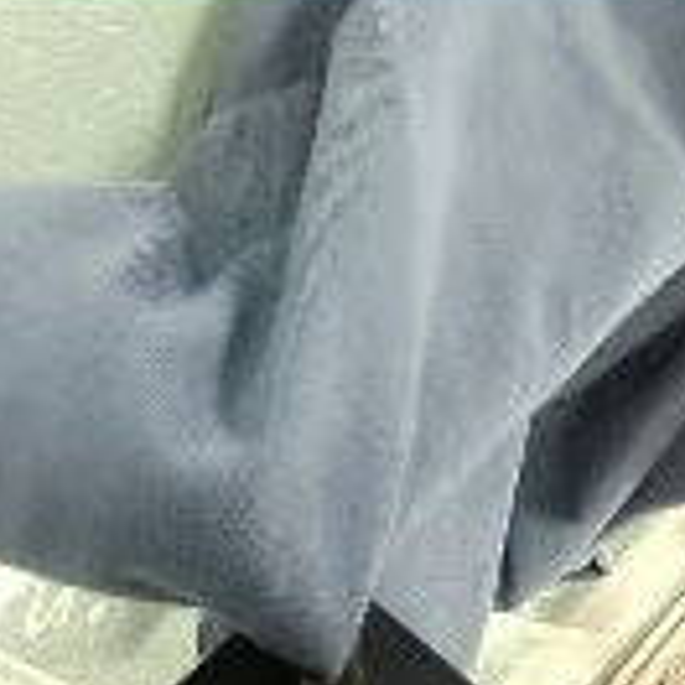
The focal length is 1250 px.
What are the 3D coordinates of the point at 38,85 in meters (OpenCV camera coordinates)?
(-0.047, -0.040, 0.196)

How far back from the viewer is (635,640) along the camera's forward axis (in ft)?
1.665

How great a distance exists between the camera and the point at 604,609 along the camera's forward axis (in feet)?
1.526

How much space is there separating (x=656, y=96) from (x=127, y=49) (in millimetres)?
87

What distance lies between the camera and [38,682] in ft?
0.725

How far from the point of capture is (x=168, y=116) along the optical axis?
0.221m

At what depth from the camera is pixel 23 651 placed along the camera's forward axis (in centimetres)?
21.6

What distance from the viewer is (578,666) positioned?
457mm

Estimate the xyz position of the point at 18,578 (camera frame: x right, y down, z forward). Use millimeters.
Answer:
(-56, 41, 212)

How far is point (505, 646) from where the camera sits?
15.55 inches

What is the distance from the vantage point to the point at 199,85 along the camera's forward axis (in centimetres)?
22.5

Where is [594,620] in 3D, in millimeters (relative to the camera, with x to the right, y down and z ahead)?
(94, 104, 460)

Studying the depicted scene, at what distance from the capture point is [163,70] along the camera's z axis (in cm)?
21.7
